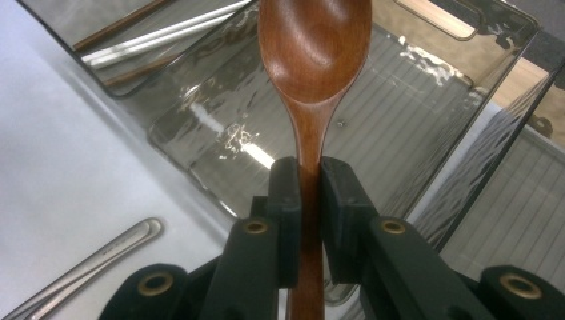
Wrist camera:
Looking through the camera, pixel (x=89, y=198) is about 24.3 cm away.
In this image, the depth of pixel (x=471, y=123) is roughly 19.0 cm.
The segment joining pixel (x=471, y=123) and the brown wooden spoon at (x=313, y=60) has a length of 15.7 cm.
